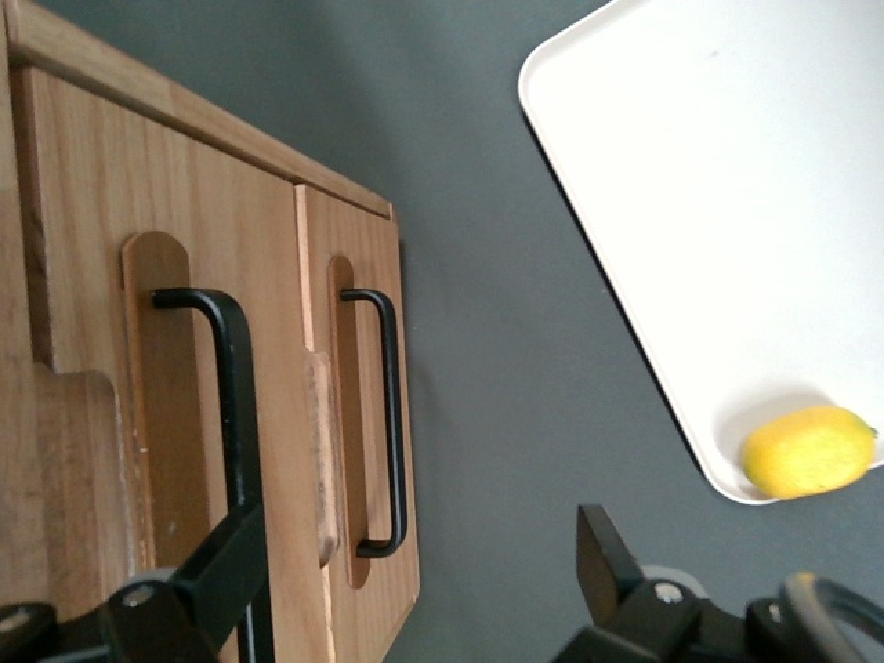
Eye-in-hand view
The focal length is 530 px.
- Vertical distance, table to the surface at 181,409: 269 mm.
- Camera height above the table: 435 mm.
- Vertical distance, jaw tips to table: 292 mm.
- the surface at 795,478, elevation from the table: 47 mm.
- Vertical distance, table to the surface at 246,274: 214 mm.
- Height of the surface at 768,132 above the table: 0 mm.
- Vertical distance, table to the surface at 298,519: 189 mm.
